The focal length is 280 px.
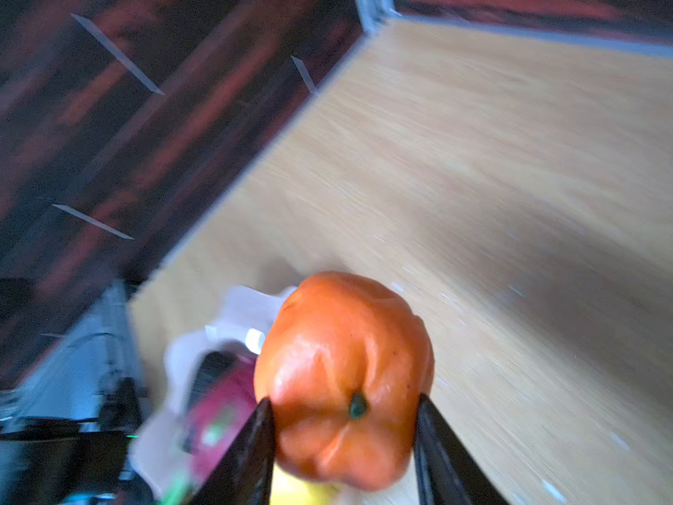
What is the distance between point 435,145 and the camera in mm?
376

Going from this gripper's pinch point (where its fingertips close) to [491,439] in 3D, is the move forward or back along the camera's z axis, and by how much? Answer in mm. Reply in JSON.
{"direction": "forward", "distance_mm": 138}

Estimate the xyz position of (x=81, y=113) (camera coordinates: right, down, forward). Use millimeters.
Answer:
(-373, -189, 409)

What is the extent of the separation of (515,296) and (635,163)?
6.61 inches

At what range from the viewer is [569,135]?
0.308 meters

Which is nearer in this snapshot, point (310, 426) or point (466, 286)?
point (310, 426)

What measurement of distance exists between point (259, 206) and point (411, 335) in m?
0.428

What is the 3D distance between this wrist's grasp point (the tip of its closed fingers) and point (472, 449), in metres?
0.204

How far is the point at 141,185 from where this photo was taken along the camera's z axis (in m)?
0.504

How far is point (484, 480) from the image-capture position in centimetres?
6.2

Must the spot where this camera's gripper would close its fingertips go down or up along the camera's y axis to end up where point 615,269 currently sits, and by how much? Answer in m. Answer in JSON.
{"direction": "up", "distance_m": 0.036}

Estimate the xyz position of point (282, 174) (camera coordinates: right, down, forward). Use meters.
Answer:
(-0.092, -0.124, 0.483)

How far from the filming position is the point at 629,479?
194 millimetres

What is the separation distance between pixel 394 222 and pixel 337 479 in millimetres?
296

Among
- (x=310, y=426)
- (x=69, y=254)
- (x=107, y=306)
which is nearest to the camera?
(x=310, y=426)

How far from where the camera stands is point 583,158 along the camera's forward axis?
0.958 feet

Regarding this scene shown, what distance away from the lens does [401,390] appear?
82mm

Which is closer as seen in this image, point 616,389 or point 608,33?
point 616,389

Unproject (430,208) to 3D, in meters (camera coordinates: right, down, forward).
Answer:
(0.114, -0.050, 0.341)

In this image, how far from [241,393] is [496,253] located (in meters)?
0.273

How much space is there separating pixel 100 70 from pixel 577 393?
2.124 ft

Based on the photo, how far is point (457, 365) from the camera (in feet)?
0.865

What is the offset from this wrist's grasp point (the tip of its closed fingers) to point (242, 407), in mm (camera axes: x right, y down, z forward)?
(-82, 69, 139)

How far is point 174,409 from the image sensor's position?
31.6cm

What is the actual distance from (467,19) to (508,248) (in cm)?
38.5

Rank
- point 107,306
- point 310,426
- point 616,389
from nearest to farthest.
point 310,426
point 616,389
point 107,306

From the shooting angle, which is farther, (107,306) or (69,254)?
(107,306)
